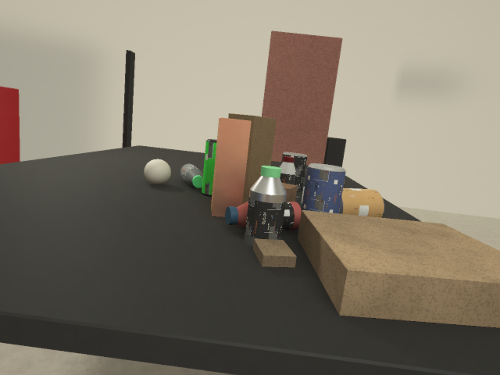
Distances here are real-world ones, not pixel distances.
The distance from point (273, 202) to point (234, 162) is 162mm.
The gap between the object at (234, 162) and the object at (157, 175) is 202mm.
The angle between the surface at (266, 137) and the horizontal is 90 degrees.
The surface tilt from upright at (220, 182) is 0 degrees.
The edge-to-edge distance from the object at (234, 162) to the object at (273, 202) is 97mm.
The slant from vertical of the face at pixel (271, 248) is 90 degrees.
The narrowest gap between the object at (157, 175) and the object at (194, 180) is 36mm.
